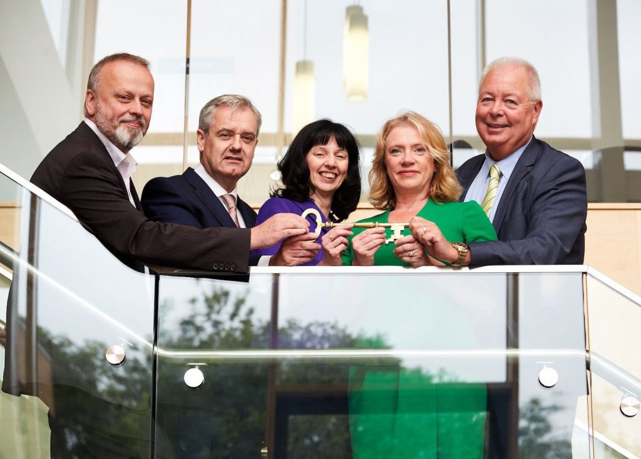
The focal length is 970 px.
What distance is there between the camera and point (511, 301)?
123 inches

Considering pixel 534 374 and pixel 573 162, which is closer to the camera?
pixel 534 374

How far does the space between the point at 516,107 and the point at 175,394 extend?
77.8 inches

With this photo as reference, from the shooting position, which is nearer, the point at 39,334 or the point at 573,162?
the point at 39,334

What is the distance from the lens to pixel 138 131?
366 cm

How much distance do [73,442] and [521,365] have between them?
141 centimetres

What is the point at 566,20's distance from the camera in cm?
682

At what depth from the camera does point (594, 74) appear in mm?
6707

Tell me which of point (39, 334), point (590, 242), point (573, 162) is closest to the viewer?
point (39, 334)

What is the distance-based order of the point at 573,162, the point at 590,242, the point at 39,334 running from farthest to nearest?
the point at 590,242, the point at 573,162, the point at 39,334

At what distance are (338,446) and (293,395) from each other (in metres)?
0.21

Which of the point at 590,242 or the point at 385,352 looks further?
the point at 590,242

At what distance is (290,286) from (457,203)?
30.2 inches

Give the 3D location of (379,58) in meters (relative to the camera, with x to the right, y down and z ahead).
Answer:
(0.41, -1.19, 6.79)

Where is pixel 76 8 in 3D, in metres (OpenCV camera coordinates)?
(-1.75, -1.58, 6.97)

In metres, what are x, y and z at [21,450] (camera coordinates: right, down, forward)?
(-0.92, 0.68, 3.00)

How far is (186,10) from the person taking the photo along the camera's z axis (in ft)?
22.9

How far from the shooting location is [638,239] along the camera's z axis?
243 inches

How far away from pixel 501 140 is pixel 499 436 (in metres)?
1.48

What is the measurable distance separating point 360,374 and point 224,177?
4.12 feet

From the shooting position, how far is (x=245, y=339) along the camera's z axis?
3.09 metres

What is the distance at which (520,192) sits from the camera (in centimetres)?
381

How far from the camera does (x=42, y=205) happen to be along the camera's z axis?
3053 millimetres
